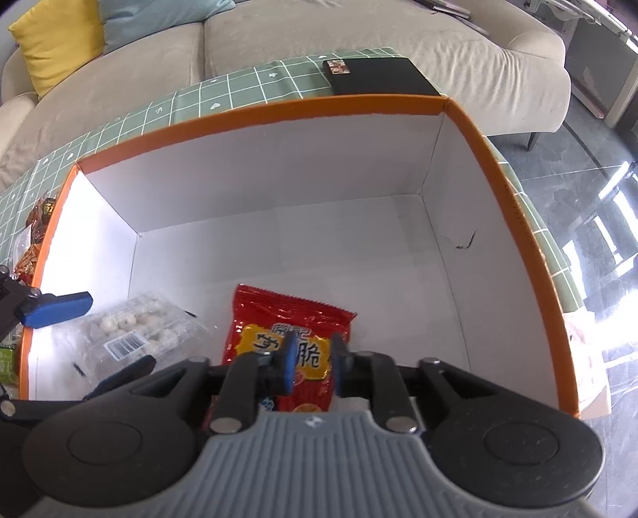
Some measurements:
The picture puts the flat black case @ (379, 75) at a depth of 0.358 metres.
Of the surface at (384, 349) and the beige sofa @ (319, 36), nearest the camera position is the surface at (384, 349).
The surface at (545, 156) is at a depth of 0.855 metres.
Given the green grid tablecloth @ (239, 85) and the red snack packet @ (287, 318), the farther one from the lens is the green grid tablecloth.
In this image, the depth of the surface at (87, 191) is roughly 0.190 metres.
The z-distance from the camera to the surface at (244, 291) is 0.224 metres.
In this image, the depth of the surface at (551, 301) is roughly 0.115 metres.
